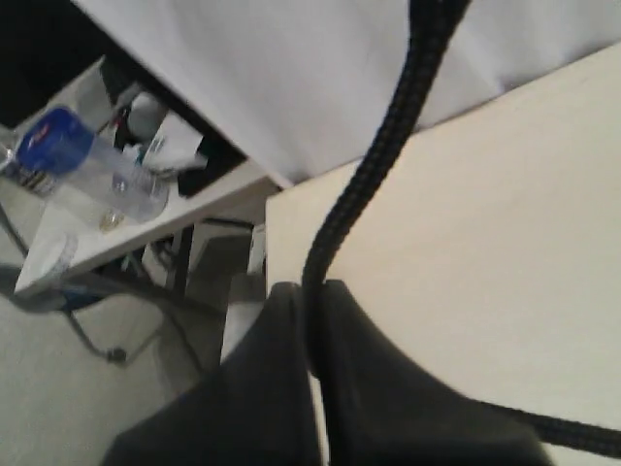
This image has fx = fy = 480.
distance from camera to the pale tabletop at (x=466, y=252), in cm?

40.4 cm

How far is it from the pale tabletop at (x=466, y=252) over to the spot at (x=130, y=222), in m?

0.537 m

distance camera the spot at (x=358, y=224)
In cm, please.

48.9 cm

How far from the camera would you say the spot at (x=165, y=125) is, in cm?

79.9 cm

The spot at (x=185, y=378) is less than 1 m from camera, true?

nope

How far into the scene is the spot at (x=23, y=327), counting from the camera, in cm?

244.8 cm

